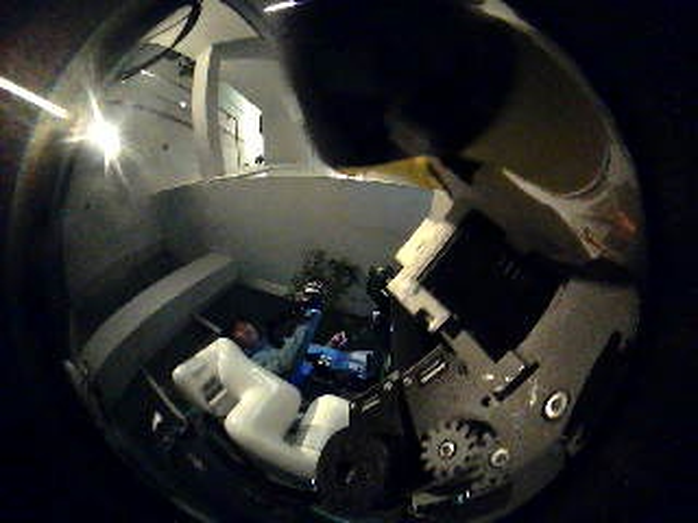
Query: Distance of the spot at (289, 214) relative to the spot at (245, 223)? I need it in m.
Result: Approximately 0.82 metres.
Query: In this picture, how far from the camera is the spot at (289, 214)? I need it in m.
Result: Approximately 2.01 metres.
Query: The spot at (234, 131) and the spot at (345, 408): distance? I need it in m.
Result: Approximately 5.66 metres.
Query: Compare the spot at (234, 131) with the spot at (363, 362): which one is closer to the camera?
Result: The spot at (363, 362).
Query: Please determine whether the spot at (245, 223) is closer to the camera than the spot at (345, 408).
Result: No.
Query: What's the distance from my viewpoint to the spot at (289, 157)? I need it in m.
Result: Approximately 3.26 metres.
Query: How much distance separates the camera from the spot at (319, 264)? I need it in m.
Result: Approximately 2.20 metres.
